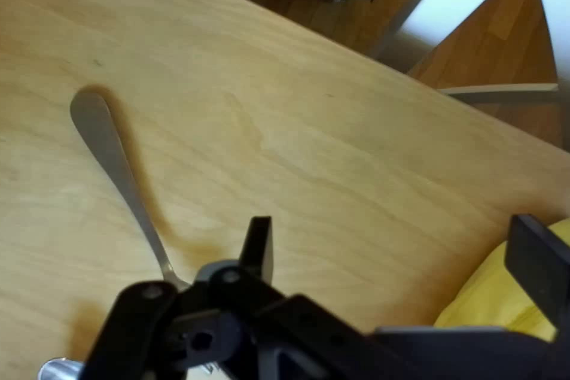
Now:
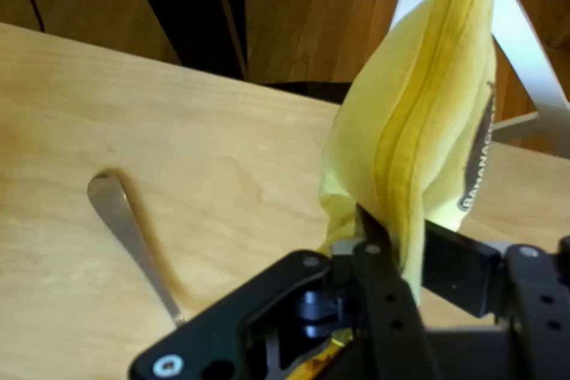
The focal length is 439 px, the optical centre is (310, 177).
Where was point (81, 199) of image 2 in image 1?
[63, 116]
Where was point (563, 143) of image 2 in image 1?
[569, 120]
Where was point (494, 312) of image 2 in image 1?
on the gripper
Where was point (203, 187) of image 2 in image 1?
[199, 124]
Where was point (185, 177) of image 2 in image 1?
[180, 110]
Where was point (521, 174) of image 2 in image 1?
[527, 162]
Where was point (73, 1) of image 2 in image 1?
out of view
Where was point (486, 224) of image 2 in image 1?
[479, 207]
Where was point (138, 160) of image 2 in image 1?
[128, 82]
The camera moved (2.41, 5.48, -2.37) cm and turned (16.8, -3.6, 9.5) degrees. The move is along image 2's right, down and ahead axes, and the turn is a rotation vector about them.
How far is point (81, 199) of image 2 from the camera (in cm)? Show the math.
In image 1: (63, 116)
Lens distortion: small
With the camera's turn undone = (63, 116) rotated by (-16.8, 3.6, -9.5) degrees = (99, 284)
Parallax in y = 284 - 199 = 85 px
Pixels from centre = 284 - 177 = 107 px
Depth = (focal length × move down - pixels from centre × move ahead) / parallax = (439 × 5.48 - 107 × (-2.37)) / 85 = (2405.72 - (-253.59)) / 85 = 2659.31 / 85 = 31.3 cm
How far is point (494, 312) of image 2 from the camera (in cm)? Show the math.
In image 1: it moves with the camera, so can't triangulate
Depth ≈ 9.2 cm
